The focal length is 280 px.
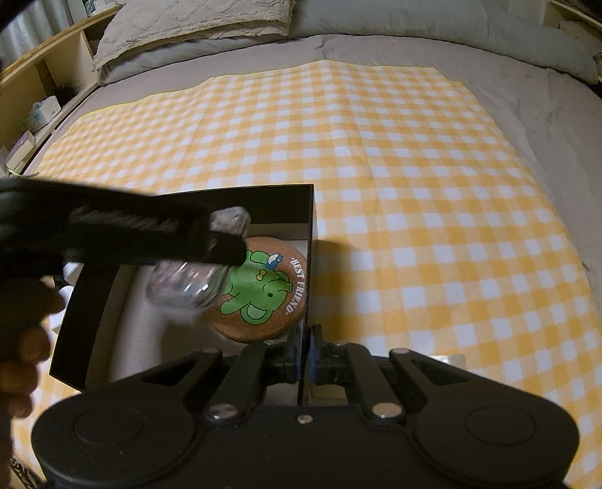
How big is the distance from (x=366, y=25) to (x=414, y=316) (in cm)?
88.6

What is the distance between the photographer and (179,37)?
0.599 meters

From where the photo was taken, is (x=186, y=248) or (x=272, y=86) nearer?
(x=186, y=248)

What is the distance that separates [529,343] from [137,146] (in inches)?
24.38

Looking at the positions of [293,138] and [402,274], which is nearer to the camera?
[402,274]

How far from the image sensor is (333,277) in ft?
0.781

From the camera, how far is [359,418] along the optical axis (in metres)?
0.051

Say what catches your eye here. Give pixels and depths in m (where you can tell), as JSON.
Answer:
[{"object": "round cork coaster", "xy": [263, 289], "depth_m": 0.226}, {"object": "clear case", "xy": [187, 282]}, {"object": "yellow checked cloth", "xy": [376, 150], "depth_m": 0.325}]

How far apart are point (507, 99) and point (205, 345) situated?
684mm

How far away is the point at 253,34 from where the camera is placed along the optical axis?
622 millimetres

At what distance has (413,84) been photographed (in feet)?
1.425

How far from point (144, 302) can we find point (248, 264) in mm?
113

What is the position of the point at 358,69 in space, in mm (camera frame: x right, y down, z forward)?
(107, -401, 477)

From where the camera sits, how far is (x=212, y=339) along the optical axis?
0.705 ft

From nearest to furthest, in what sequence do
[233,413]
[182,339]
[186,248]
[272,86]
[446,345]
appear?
[233,413]
[186,248]
[446,345]
[182,339]
[272,86]

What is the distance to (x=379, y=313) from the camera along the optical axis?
0.712 ft

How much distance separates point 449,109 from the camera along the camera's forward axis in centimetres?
38.1

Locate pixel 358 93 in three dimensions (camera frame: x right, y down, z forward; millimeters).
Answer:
(87, -288, 414)
